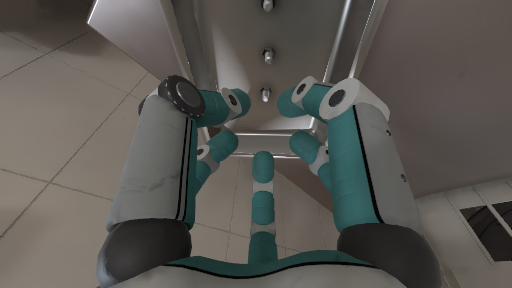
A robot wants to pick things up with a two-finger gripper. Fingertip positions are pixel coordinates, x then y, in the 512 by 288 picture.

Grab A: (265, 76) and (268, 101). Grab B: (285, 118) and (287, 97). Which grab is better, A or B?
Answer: A

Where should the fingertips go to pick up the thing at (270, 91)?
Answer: [[252, 92], [280, 90]]

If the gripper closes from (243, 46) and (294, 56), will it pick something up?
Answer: Yes

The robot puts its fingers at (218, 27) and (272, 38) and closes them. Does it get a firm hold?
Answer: No

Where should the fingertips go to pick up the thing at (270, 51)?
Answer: [[268, 66], [270, 35]]

